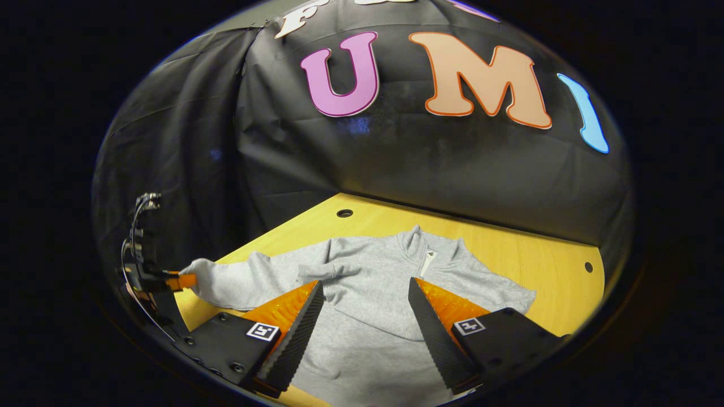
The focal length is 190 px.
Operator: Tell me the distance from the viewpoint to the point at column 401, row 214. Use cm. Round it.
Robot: Approx. 57 cm.
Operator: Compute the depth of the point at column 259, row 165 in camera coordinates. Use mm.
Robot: Approx. 660 mm.
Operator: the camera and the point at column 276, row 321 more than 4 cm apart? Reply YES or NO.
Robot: YES.
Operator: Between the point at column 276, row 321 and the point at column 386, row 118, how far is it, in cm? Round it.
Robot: Approx. 53 cm.
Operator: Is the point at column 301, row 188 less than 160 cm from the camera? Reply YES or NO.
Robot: YES.
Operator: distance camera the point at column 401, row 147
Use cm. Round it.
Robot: Approx. 48 cm.
